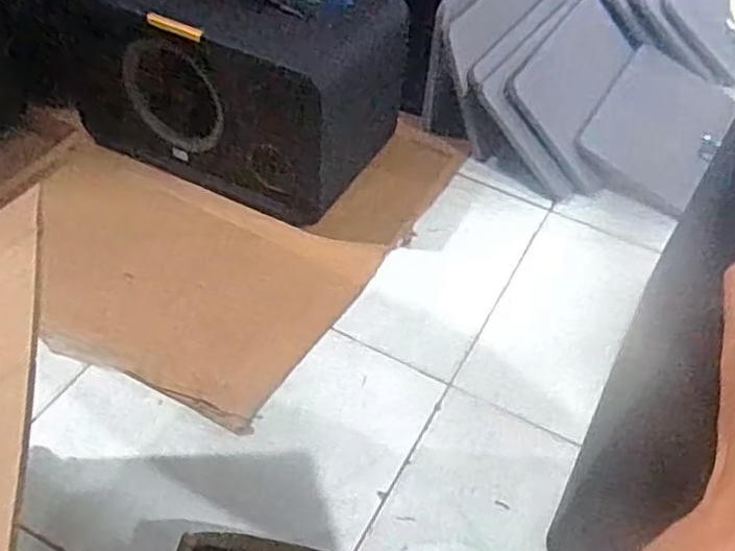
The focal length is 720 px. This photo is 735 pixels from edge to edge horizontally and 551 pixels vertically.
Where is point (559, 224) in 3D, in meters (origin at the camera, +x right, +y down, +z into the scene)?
(0.296, -0.077, 1.112)

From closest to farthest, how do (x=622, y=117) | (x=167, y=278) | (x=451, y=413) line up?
1. (x=451, y=413)
2. (x=167, y=278)
3. (x=622, y=117)

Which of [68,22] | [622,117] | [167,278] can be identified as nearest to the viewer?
[167,278]

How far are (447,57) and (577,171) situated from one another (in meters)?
0.279

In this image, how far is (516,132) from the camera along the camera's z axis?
1.152m

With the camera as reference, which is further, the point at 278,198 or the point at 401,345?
the point at 278,198

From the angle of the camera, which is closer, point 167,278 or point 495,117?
point 167,278

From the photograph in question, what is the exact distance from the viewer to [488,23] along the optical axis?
1.193m

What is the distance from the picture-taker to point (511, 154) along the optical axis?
3.943 feet

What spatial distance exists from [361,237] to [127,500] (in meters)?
0.490

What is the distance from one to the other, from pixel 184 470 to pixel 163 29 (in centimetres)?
55.8

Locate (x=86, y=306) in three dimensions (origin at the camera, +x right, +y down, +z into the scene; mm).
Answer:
(-353, 39, 918)

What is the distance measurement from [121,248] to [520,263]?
1.864ft

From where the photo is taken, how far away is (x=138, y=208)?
1.085 meters

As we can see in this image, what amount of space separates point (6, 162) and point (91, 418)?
52.0 cm

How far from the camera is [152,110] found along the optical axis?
3.586 ft

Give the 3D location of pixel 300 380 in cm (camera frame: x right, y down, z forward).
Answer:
(-8.4, 13.2, 90.4)

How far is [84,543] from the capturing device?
2.400 ft

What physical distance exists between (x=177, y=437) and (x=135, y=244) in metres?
0.328

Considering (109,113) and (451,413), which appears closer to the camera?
(451,413)

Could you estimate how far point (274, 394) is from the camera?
0.883 m

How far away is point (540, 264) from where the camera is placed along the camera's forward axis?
105.4 centimetres

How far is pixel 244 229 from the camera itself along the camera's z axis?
1.073m
